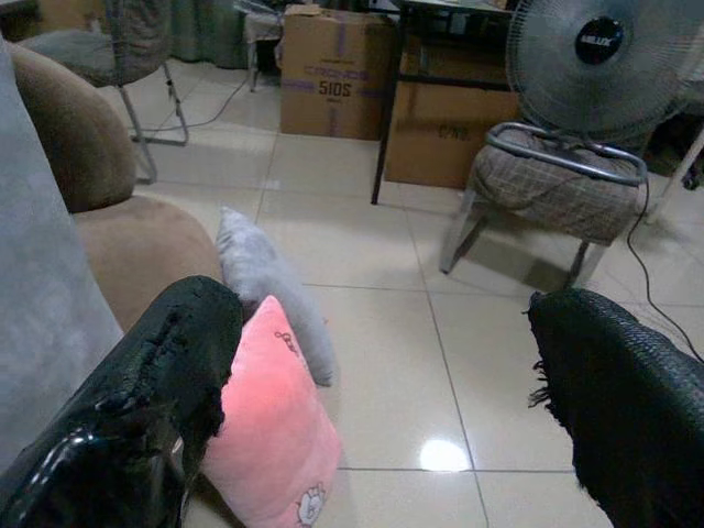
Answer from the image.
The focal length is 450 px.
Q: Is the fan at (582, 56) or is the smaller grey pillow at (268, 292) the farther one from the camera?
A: the fan
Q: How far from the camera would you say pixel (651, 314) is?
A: 133.9 cm
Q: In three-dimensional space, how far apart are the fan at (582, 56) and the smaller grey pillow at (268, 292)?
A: 88.0 cm
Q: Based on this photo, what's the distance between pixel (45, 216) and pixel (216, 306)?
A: 28.7 cm
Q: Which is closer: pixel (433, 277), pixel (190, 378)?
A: pixel (190, 378)
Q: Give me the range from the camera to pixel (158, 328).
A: 7.1 cm
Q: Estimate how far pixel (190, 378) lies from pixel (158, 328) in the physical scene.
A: 0.9 cm
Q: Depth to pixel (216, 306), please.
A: 8.6 cm
